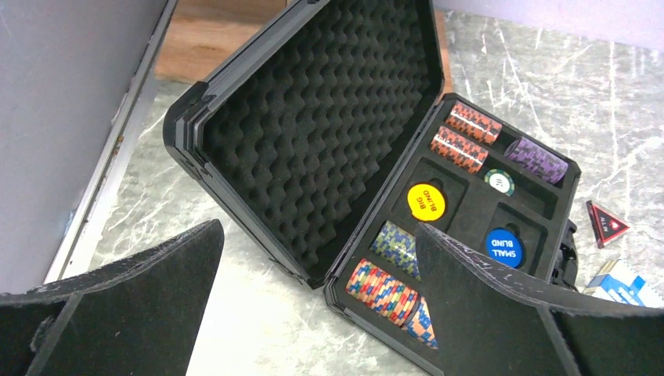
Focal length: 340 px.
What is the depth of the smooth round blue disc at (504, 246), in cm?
40.1
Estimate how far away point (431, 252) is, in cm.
12.6
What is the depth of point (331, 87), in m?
0.32
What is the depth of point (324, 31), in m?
0.29
